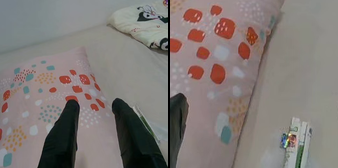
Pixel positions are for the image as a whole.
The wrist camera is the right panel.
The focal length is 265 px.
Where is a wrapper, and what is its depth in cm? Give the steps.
Pixel: (295, 163)
Opposite edges: (284, 163), (306, 166)
Span in pixels = √((306 - 284)² + (166 - 163)²) = 22 px
Actual span ≈ 3.1 cm
Depth = focal length · actual span / span in pixels = 265 · 3.1 / 22 = 37.3 cm
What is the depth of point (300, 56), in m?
0.569
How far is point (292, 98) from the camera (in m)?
0.488
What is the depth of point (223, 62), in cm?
41.1
